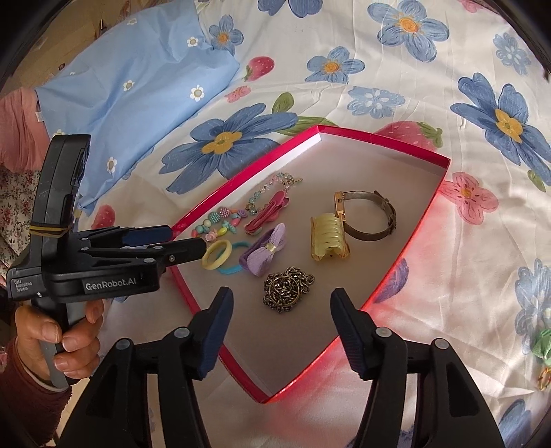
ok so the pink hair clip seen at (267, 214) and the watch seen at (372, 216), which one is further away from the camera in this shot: The pink hair clip.
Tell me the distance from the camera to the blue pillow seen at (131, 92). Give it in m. 0.446 m.
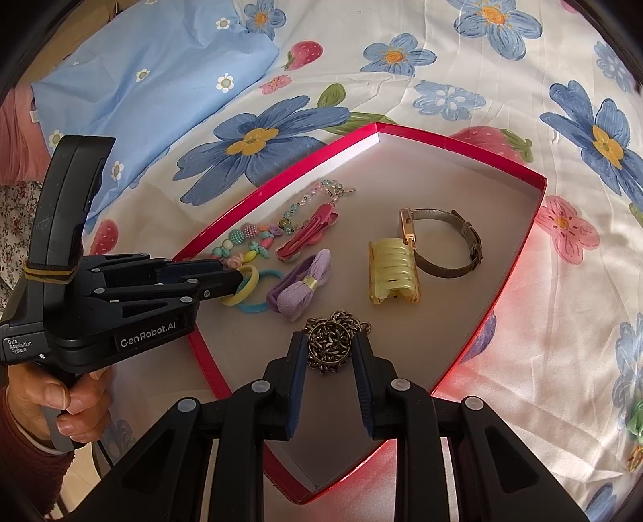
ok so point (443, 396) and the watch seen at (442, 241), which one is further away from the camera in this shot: The watch seen at (442, 241).
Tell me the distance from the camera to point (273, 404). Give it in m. 0.073 m.
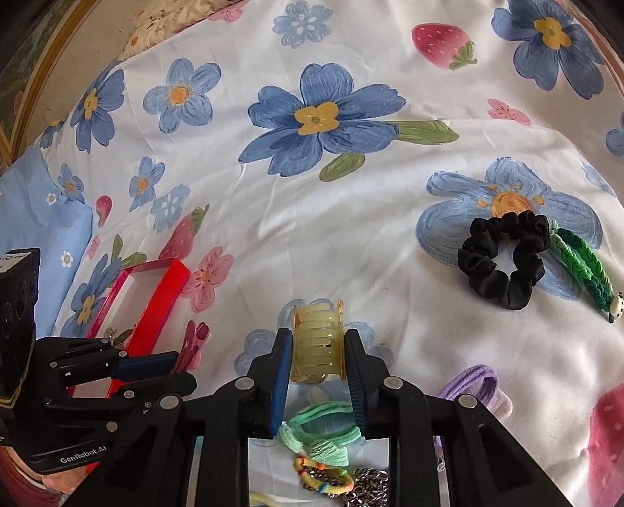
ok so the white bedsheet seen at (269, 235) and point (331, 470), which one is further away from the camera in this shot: The white bedsheet seen at (269, 235).
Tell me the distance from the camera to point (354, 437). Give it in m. 0.102 m.
